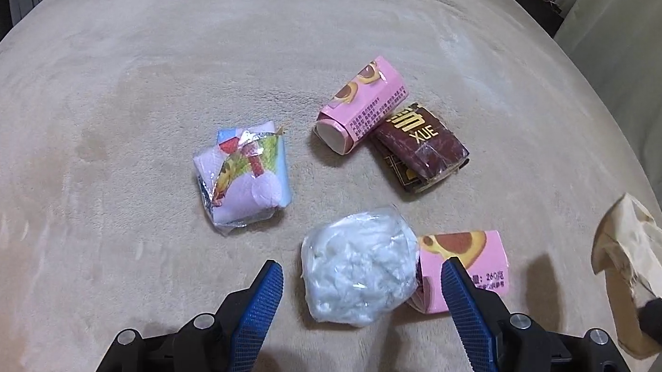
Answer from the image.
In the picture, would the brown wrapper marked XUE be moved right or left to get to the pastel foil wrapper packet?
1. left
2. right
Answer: 1. left
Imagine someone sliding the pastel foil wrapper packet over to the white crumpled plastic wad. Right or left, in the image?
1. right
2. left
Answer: 1. right
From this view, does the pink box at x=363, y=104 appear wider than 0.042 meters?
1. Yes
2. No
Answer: 2. No
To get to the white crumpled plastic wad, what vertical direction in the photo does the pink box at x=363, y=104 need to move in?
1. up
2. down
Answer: 2. down
